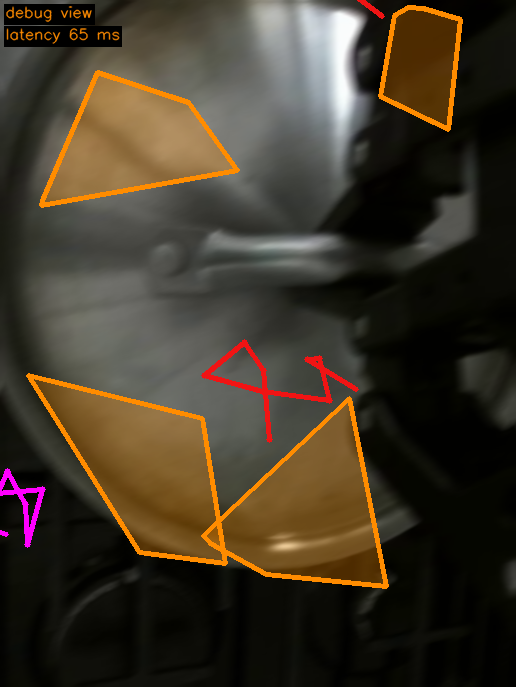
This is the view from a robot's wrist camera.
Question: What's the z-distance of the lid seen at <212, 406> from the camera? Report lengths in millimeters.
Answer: 191

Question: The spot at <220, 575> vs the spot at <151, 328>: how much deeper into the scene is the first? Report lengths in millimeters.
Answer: 187

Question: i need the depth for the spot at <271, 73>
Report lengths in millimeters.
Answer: 185

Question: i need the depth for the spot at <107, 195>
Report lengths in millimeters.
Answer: 178

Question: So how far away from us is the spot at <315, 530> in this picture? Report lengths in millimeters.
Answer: 198

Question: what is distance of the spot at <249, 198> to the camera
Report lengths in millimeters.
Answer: 181

